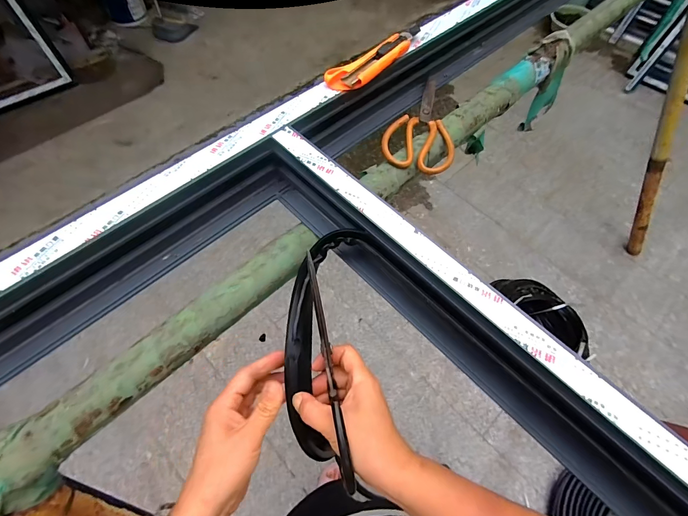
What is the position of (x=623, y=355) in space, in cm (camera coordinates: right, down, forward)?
(116.4, 40.6, 142.1)

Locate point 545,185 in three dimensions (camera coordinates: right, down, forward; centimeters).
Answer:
(114.6, -41.3, 194.1)

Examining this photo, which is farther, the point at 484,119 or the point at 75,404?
the point at 484,119

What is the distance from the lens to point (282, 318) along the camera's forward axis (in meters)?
1.486

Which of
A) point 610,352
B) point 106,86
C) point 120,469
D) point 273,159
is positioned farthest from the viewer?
point 106,86

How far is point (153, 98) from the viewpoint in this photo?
2.107 m

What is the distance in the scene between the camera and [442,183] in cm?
190.5

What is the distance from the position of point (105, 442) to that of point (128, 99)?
186.9 centimetres

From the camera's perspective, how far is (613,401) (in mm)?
263

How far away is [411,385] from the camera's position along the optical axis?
1.373 m

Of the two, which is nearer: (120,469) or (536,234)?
(120,469)

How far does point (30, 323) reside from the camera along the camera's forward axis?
0.339 meters

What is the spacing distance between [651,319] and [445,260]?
176.9 cm

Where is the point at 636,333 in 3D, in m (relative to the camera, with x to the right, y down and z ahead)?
(1.290, 0.334, 1.508)

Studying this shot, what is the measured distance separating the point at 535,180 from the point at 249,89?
193.0 centimetres

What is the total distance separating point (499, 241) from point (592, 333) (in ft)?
1.898

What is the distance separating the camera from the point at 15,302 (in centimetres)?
31.3

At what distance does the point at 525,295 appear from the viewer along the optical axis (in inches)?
55.63

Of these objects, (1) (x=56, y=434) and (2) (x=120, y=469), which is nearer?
(1) (x=56, y=434)

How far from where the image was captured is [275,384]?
0.325 meters

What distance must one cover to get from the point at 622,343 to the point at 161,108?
268.2cm

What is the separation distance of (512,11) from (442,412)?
1259mm

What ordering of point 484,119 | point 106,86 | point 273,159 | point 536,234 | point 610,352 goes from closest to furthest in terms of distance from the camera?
point 273,159
point 484,119
point 610,352
point 536,234
point 106,86
